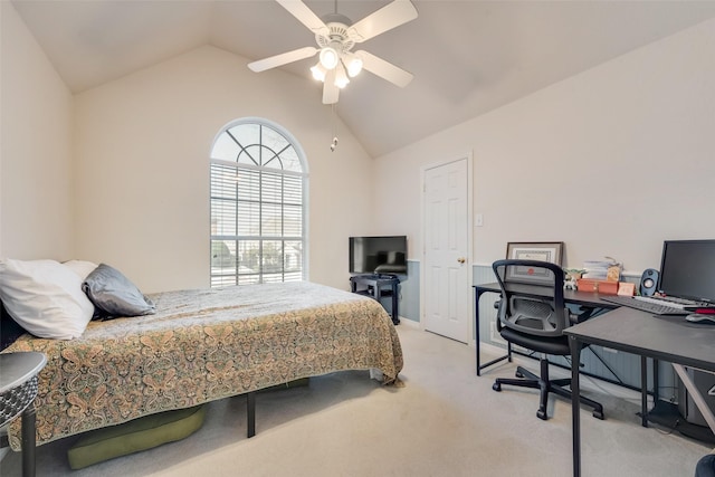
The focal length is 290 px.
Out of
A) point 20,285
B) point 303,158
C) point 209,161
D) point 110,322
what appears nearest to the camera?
point 20,285

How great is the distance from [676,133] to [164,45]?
14.0 ft

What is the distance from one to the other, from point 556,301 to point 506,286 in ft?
1.34

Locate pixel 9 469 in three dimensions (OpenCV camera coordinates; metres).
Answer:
(-1.71, 1.14, 1.43)

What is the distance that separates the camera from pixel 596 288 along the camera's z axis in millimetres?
2131

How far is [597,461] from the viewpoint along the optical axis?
1.51 metres

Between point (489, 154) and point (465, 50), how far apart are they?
1.00 m

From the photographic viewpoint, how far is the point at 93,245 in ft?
9.17

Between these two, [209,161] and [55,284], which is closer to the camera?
[55,284]

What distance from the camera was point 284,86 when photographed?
152 inches

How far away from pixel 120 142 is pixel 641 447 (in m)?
4.66

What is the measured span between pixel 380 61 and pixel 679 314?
2315mm

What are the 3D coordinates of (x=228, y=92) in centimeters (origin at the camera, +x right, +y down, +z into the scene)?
(-154, -175, 348)

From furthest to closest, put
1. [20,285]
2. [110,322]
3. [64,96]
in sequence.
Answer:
[64,96] > [110,322] > [20,285]

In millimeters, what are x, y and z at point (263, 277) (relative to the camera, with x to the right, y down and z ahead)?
(-1255, 520, 3867)

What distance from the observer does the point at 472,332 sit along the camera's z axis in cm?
321

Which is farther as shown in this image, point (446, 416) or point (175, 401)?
point (446, 416)

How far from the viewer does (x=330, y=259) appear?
4.24 metres

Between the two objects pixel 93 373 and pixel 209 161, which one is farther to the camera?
pixel 209 161

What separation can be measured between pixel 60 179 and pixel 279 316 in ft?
7.50

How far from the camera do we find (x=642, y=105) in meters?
2.06

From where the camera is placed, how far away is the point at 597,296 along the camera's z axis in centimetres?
199

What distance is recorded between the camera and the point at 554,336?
6.14ft
